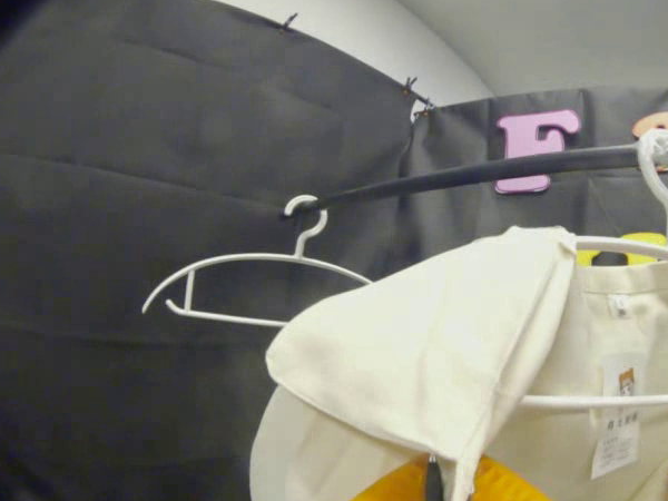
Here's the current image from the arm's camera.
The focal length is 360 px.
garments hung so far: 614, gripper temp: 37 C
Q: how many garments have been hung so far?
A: 614 garments
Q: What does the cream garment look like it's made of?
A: It looks like woven fabric, probably cotton or similar.
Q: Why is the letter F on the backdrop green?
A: The F isn't green, it's pinkish purple.
Q: what is the distance from camera to the black rail located at (512,168) minus the distance to the cream shirt located at (646,393)
[inches] Round it.
A: 4
Q: For my depth test, please say which of the surface at (575,377) and the surface at (182,304) is the farther object.
A: surface at (182,304)
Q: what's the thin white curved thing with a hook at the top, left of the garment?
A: an empty clothes hanger
